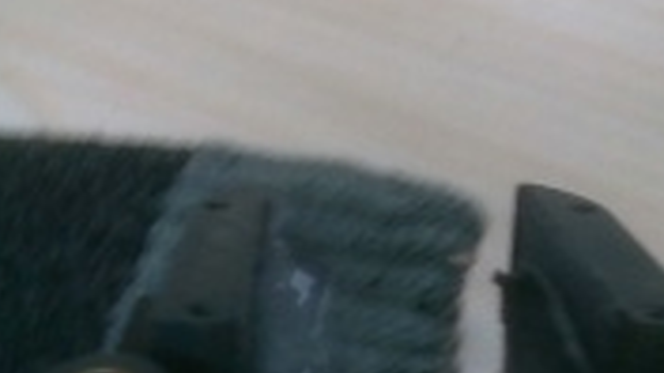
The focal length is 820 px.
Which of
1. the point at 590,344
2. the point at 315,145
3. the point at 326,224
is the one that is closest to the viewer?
the point at 590,344

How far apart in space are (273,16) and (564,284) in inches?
6.39

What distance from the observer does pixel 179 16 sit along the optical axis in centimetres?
23.3

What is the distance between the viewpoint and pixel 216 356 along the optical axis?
75 mm

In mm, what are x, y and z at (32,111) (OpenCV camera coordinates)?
(-82, -21, 222)

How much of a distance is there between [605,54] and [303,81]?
0.08m

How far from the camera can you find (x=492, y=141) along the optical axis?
0.689ft

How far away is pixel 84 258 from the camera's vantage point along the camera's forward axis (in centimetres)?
18.4

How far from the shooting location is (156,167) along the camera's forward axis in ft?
0.62

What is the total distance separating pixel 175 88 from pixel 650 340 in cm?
17.1

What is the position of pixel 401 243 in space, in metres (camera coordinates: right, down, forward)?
(0.015, 0.012, 0.176)

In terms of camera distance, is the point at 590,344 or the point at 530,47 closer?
the point at 590,344

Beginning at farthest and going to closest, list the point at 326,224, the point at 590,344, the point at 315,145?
the point at 315,145, the point at 326,224, the point at 590,344

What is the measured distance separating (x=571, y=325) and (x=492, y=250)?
0.12 m

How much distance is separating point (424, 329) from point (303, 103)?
0.250ft

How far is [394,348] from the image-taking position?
0.17 meters

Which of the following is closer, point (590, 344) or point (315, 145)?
point (590, 344)

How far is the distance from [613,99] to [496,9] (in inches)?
1.62

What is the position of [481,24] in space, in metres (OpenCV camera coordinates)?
(0.041, -0.045, 0.227)

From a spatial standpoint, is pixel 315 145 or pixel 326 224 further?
pixel 315 145

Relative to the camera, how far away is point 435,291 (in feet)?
0.56

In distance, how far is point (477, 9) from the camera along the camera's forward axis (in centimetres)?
22.9

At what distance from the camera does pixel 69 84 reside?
0.738ft
